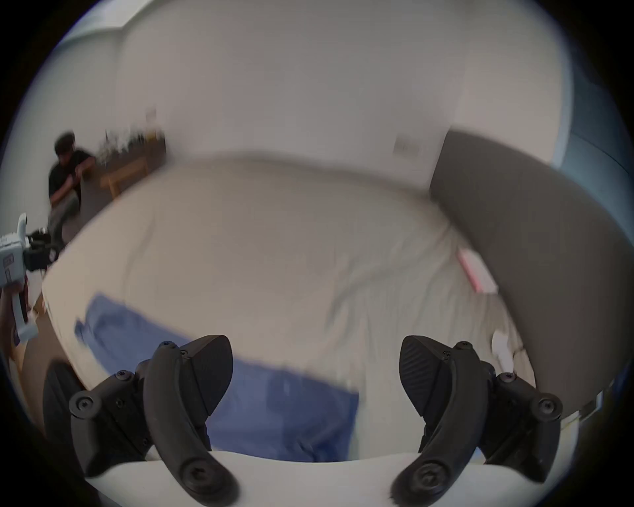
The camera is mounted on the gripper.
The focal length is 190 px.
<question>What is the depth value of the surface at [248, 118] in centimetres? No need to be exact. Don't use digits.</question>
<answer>One hundred five centimetres.</answer>
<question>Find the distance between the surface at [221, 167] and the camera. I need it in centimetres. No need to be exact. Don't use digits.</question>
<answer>One hundred eight centimetres.</answer>
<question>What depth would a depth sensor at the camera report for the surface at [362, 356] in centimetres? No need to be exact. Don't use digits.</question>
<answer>Thirty-three centimetres.</answer>
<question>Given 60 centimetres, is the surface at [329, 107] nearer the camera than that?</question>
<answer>No.</answer>
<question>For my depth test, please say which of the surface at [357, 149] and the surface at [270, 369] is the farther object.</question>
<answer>The surface at [357, 149].</answer>
